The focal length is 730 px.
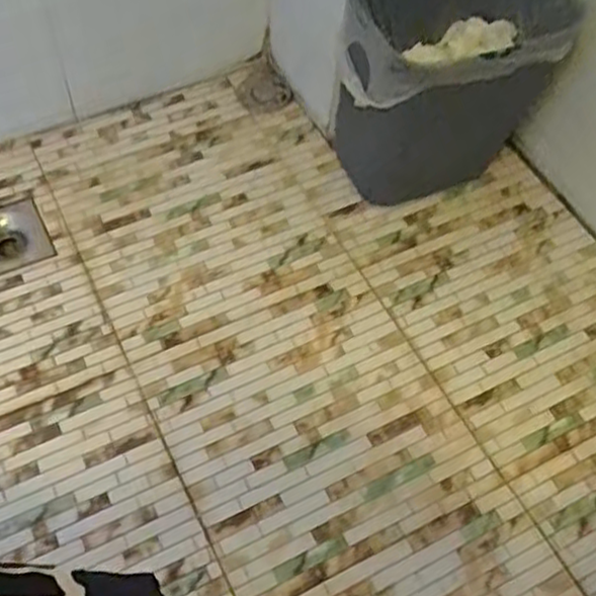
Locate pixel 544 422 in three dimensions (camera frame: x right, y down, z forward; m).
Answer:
(0.268, 0.136, 0.807)

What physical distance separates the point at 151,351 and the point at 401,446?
0.962ft

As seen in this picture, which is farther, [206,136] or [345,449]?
[206,136]

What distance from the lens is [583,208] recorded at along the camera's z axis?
962 millimetres

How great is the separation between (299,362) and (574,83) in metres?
0.473

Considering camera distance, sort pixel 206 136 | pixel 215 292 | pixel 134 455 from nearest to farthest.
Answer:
pixel 134 455 → pixel 215 292 → pixel 206 136

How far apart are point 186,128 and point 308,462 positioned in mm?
501

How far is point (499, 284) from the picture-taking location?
901 mm

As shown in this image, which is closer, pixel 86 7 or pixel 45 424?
pixel 45 424

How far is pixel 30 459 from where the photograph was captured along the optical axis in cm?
74.1

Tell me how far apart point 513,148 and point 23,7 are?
0.660 m

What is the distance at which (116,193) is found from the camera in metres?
0.930

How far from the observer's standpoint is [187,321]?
0.837m

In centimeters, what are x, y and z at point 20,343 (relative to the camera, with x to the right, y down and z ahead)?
(-31.3, 5.1, 81.0)

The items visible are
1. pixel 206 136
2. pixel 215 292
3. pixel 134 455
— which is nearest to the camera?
pixel 134 455

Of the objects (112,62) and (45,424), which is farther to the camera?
(112,62)

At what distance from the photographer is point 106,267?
0.866m

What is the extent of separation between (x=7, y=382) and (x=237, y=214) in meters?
0.343

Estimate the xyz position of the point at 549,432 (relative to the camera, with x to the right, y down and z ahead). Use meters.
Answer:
(0.272, 0.145, 0.801)

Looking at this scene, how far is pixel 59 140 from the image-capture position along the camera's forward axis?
977 millimetres

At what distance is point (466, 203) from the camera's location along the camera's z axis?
37.71 inches

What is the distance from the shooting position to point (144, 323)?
0.830 m

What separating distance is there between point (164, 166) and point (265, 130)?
0.499ft
